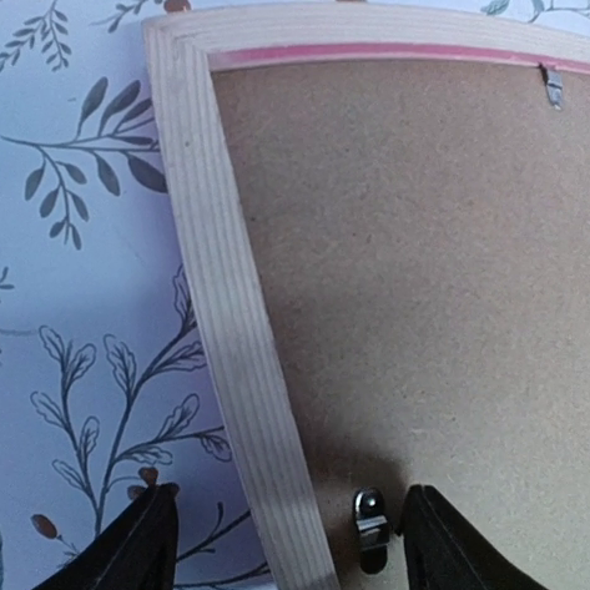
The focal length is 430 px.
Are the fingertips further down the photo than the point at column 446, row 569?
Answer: no
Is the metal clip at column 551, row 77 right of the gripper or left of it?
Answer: right
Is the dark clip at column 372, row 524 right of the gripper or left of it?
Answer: right
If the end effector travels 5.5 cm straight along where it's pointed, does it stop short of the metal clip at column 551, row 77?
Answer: yes
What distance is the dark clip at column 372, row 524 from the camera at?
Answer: around 9.8 cm
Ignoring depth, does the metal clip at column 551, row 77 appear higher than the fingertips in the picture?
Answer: yes
